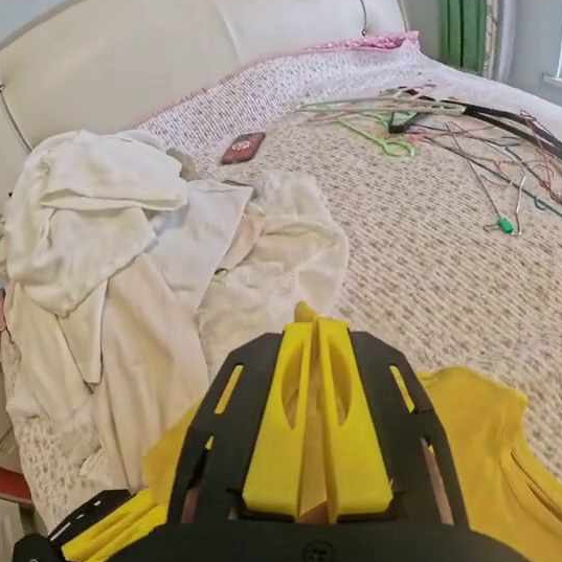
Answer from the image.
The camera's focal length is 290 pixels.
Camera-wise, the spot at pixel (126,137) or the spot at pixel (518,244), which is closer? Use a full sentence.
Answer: In the depth comparison of the spot at pixel (126,137) and the spot at pixel (518,244), the closer one is the spot at pixel (518,244).
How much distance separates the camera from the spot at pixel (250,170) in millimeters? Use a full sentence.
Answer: Seen from the camera, the spot at pixel (250,170) lies at a depth of 699 millimetres.
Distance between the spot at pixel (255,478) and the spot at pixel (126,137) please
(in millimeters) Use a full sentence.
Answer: distance from the spot at pixel (255,478) to the spot at pixel (126,137) is roughly 612 millimetres
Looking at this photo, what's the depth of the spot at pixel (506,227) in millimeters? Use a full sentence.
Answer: From the lens, the spot at pixel (506,227) is about 408 millimetres away.
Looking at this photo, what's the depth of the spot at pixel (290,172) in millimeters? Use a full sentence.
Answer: The distance between the lens and the spot at pixel (290,172) is 603 millimetres.
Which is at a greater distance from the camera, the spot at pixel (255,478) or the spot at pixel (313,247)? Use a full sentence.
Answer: Checking the spot at pixel (255,478) against the spot at pixel (313,247), the farther from the camera turns out to be the spot at pixel (313,247).
